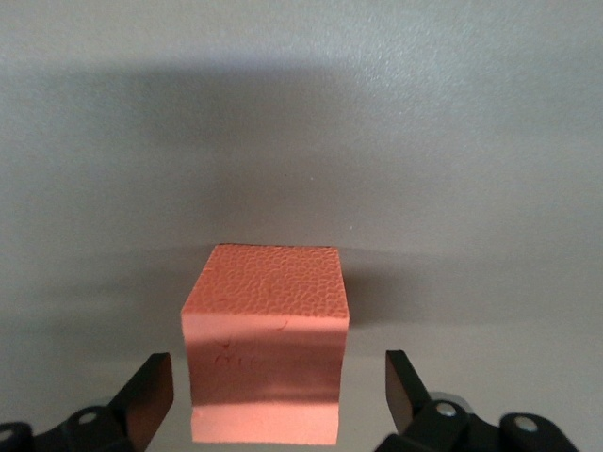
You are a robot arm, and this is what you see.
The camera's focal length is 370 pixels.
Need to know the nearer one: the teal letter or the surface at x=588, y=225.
Not found

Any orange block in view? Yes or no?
Yes

